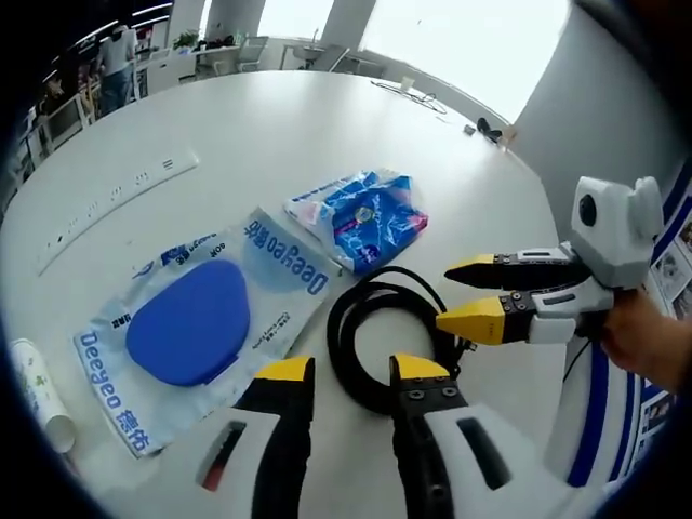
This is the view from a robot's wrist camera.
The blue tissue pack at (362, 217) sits 21 cm from the camera.
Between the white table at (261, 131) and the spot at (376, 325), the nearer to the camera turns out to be the spot at (376, 325).
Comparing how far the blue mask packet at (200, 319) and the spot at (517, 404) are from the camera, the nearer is the blue mask packet at (200, 319).
